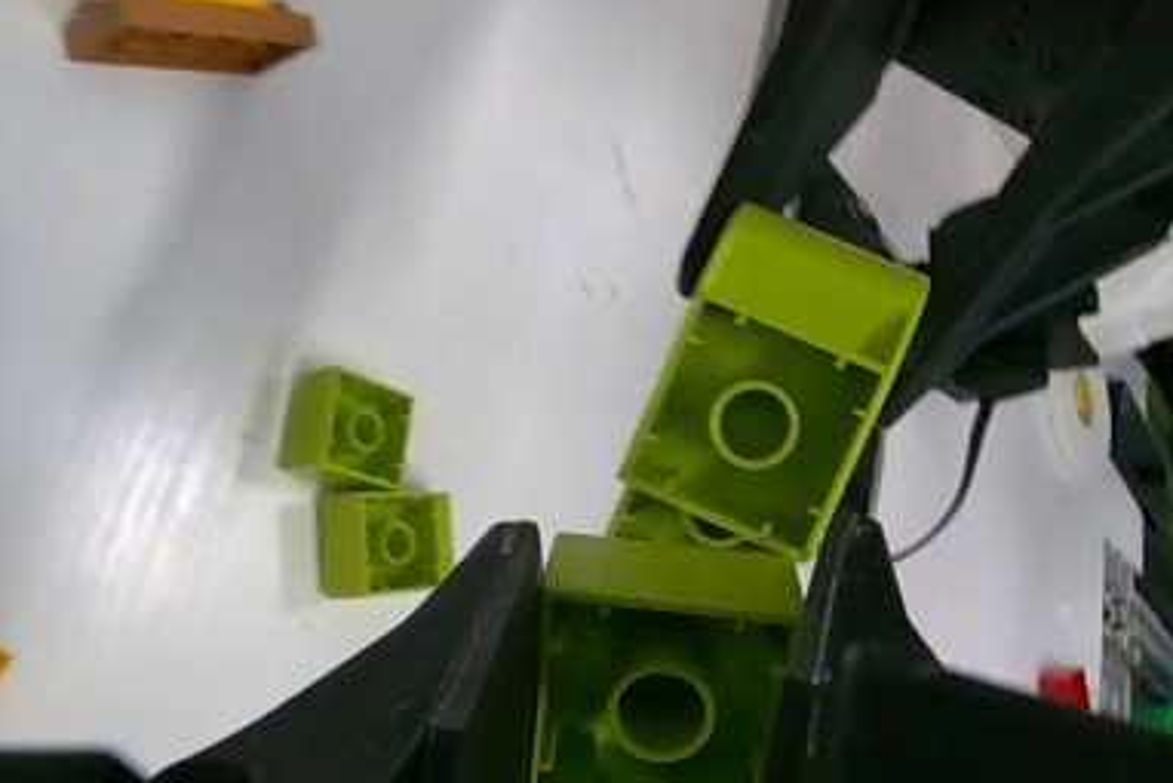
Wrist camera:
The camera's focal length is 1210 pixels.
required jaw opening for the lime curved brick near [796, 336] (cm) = 3.1
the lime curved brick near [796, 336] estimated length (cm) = 4.7
